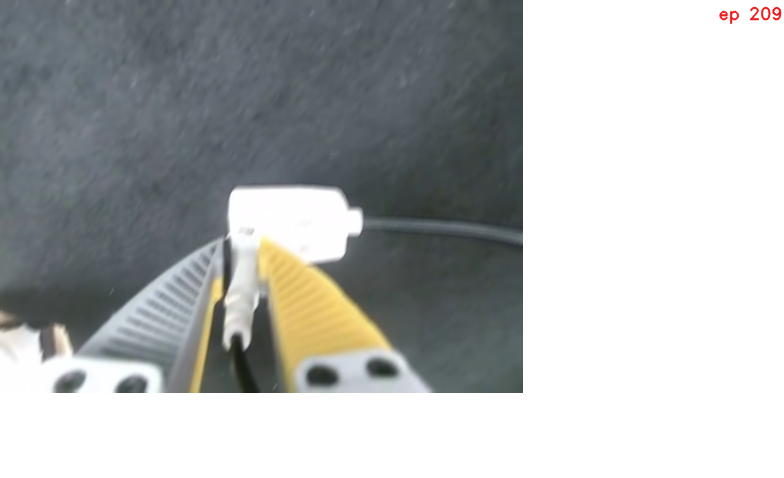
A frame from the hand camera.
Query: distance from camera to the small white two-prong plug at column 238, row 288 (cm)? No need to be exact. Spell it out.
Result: Twelve centimetres.
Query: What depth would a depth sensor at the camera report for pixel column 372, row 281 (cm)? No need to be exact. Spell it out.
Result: Nineteen centimetres.
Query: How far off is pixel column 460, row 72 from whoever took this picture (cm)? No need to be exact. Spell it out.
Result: Fifteen centimetres.
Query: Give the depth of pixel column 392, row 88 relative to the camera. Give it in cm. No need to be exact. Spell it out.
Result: Fifteen centimetres.
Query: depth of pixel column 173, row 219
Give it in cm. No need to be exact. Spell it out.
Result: Eighteen centimetres.
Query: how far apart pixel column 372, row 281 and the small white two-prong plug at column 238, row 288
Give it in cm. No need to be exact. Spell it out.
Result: Ten centimetres.
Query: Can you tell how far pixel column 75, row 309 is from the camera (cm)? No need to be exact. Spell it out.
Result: Twenty centimetres.
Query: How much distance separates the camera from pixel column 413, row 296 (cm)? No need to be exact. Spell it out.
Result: Twenty centimetres.
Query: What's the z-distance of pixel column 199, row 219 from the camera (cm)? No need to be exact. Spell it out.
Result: Eighteen centimetres.
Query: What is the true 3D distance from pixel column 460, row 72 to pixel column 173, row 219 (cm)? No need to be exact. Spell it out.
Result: Fourteen centimetres.
